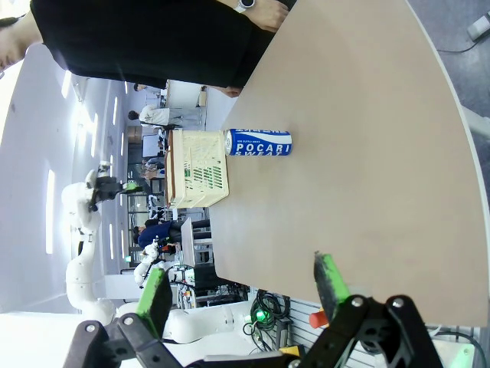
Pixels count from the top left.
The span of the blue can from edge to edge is five centimetres.
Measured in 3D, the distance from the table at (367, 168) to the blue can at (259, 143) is twenty-one centimetres.
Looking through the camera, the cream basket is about ninety-five centimetres away.
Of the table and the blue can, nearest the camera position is the table.
